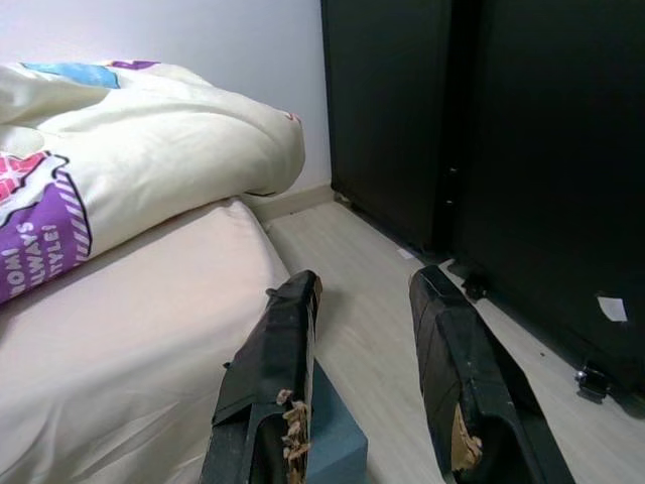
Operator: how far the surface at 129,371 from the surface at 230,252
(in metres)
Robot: 0.138 m
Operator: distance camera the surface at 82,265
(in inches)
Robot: 14.1 in
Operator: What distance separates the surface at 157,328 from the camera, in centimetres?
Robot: 31.1 cm
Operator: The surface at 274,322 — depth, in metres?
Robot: 0.079 m
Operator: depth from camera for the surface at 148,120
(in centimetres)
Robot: 42.9 cm
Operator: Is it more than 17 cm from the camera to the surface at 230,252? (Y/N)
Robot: Y
